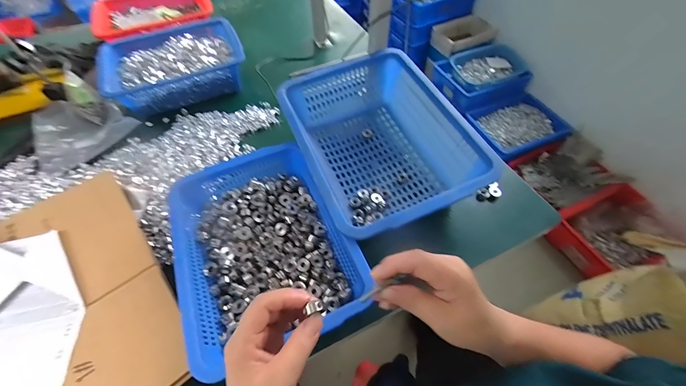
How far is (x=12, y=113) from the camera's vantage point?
73.7 cm

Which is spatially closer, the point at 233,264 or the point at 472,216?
the point at 233,264

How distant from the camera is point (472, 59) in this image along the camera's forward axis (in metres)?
1.628

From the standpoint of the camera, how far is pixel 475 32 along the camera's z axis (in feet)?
6.839

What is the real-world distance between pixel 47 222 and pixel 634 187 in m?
1.714

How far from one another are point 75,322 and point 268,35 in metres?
0.973

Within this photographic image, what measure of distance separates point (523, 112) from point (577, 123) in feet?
0.784

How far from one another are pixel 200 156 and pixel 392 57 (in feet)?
1.459

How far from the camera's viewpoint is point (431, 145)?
1.815 feet

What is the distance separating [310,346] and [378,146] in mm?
449

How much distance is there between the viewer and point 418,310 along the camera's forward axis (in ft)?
0.874

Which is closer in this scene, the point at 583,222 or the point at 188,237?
the point at 188,237

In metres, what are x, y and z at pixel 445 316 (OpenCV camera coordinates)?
(0.092, 0.110, 0.261)

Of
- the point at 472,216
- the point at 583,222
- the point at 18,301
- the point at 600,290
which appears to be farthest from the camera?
the point at 583,222

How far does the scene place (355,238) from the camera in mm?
400

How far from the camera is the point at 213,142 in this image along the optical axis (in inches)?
24.81

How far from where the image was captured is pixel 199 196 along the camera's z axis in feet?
1.569

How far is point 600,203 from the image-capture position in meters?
1.158

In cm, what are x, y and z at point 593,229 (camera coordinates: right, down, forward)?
(106.7, 15.5, 124.3)

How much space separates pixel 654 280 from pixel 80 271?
1.123 meters

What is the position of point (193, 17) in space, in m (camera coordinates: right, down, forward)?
(-0.440, -0.517, 0.859)

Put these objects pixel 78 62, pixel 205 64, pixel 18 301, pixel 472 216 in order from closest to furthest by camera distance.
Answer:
pixel 18 301 < pixel 472 216 < pixel 205 64 < pixel 78 62

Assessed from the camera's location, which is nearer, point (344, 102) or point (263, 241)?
point (263, 241)
